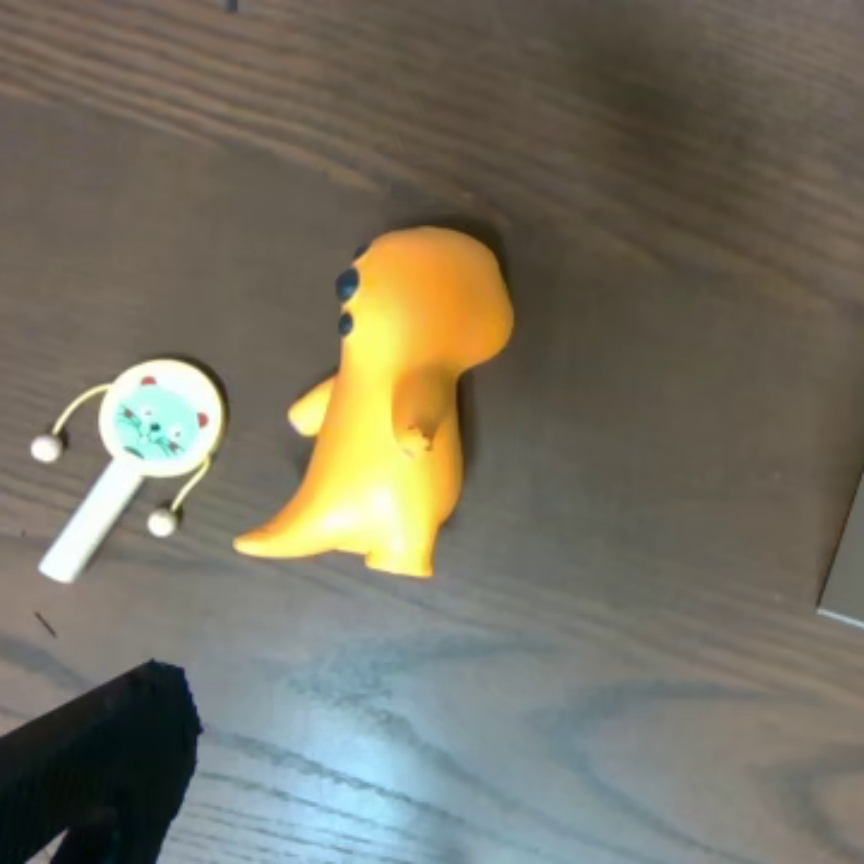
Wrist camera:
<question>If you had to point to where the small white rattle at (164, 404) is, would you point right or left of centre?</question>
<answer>left</answer>
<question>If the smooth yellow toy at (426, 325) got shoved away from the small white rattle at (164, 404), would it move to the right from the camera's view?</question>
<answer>yes</answer>
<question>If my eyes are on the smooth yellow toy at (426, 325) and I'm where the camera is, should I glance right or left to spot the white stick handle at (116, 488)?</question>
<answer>left</answer>
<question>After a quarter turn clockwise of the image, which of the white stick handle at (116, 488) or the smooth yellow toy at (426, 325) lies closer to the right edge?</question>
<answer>the smooth yellow toy</answer>
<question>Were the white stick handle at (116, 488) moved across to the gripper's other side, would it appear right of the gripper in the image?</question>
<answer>yes</answer>
